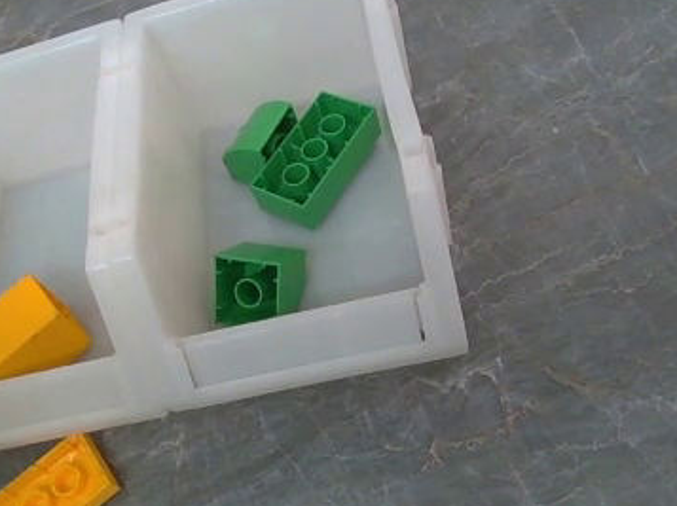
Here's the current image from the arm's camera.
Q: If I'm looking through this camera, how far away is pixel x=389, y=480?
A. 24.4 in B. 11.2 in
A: B.
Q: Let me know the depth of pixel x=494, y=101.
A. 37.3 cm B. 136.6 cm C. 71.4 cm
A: A.
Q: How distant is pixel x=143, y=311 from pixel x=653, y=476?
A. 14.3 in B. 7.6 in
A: B.
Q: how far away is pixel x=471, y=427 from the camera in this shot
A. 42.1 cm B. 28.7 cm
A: B.
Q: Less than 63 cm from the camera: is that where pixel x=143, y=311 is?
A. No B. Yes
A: B.
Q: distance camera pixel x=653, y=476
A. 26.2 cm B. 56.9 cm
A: A.
